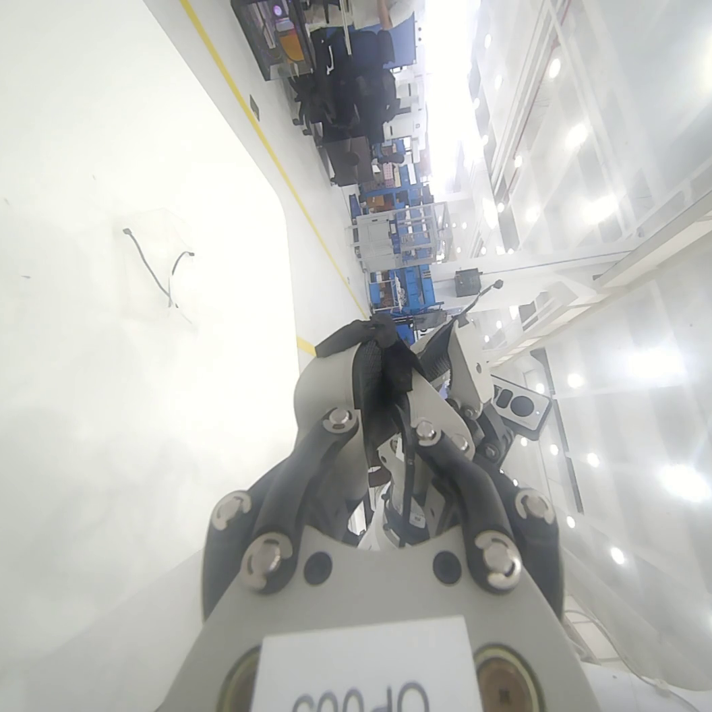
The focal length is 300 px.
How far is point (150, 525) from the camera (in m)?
0.262
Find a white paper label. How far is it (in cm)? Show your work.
Position in the image: (411, 666)
Endpoints: (259, 664), (473, 664)
Size in the image = 473 - 259 = 214 px
True size: about 3.5 cm
Distance = focal length * true size / size in the image = 300 * 3.5 / 214 = 4.9 cm
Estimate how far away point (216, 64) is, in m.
1.752
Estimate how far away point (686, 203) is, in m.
3.860
